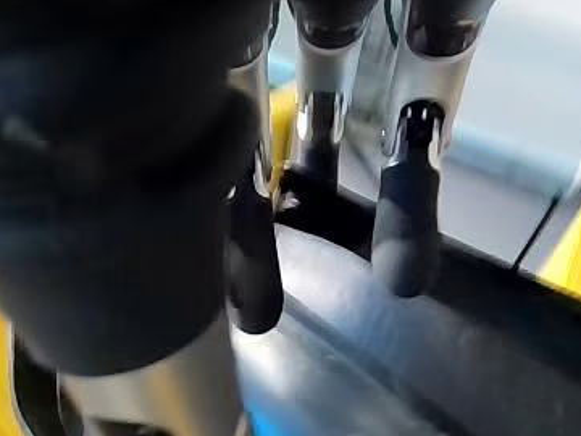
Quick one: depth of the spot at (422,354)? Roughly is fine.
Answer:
about 0.20 m
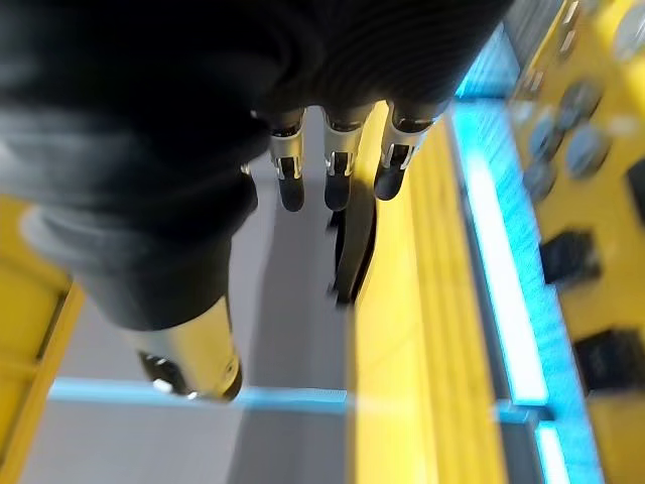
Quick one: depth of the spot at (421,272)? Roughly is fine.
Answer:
about 0.27 m
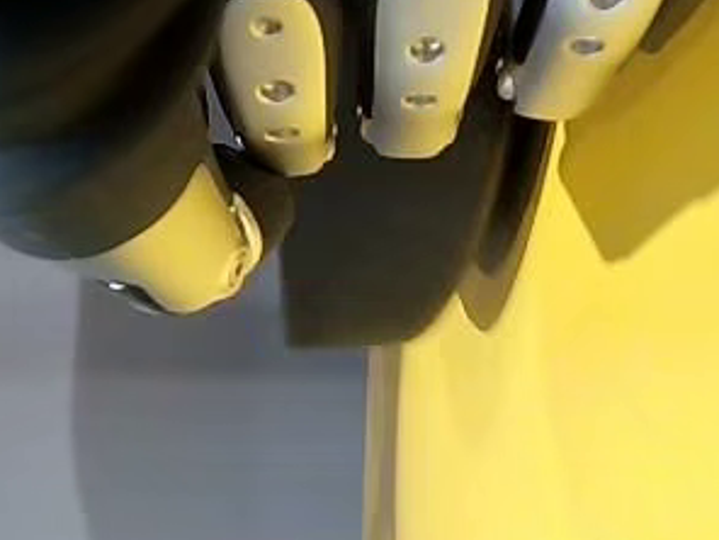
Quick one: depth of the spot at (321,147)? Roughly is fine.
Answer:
about 0.11 m
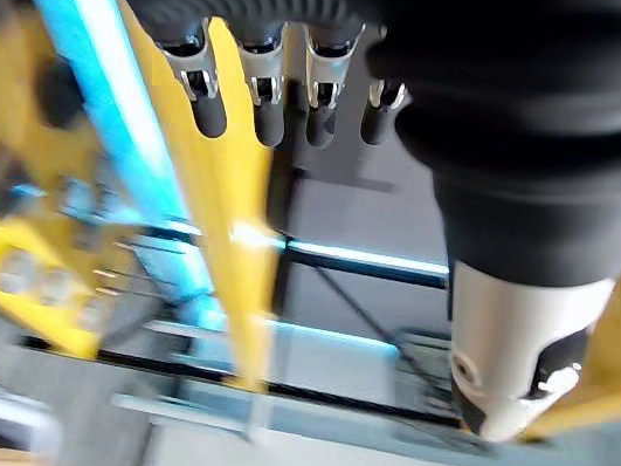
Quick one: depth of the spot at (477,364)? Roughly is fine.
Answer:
about 0.11 m
